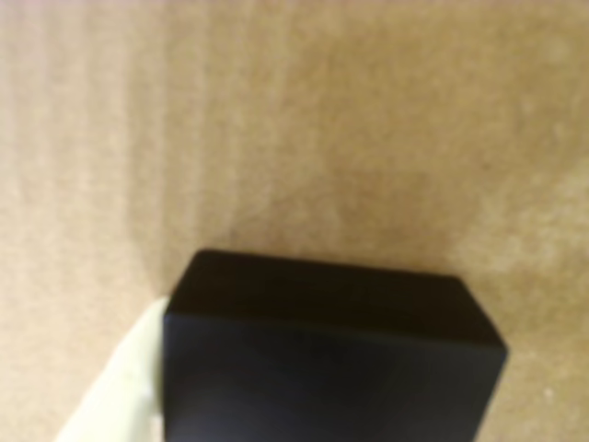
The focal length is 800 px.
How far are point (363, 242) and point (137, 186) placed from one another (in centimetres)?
2.9

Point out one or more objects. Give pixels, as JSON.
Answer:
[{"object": "block", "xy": [322, 354]}]

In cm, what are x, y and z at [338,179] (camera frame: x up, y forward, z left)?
(0.4, 9.5, -0.5)

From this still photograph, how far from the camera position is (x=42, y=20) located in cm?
8.6

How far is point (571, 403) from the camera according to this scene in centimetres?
11.8

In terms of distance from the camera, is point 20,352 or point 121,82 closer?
point 121,82

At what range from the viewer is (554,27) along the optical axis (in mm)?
84

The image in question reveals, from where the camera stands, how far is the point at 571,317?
107 millimetres

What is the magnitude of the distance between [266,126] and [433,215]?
2.3 cm

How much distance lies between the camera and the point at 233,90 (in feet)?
0.293

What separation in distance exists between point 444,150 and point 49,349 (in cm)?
6.0

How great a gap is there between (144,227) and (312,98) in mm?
27

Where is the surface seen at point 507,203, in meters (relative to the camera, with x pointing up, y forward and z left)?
(0.001, 0.097, -0.026)

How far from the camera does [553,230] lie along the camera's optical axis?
0.323ft

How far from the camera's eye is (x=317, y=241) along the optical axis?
0.326 feet

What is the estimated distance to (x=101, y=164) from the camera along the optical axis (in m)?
0.094
